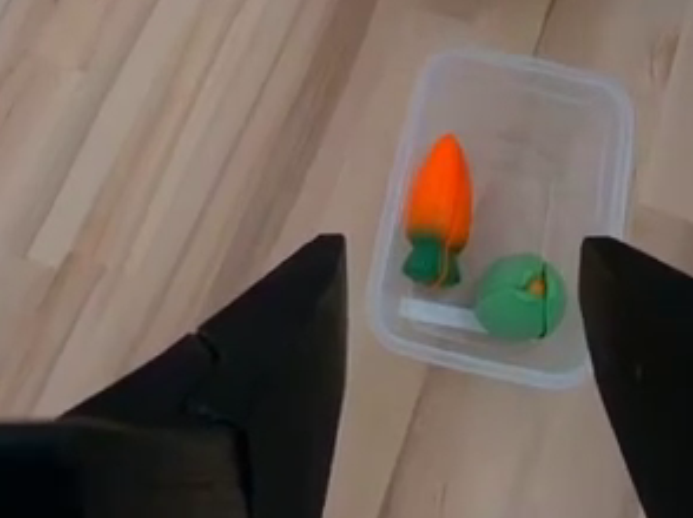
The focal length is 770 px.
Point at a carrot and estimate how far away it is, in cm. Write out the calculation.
Location: (437, 210)
Edge pixels: (435, 286), (441, 138)
Apparent span = √((441 − 435)² + (286 − 138)²) = 148 px
Real span ≈ 8.7 cm
Depth = focal length × real span / apparent span = 770 × 8.7 / 148 = 45.3 cm
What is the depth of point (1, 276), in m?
0.463
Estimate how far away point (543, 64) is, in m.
0.436
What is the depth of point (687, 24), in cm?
53.7
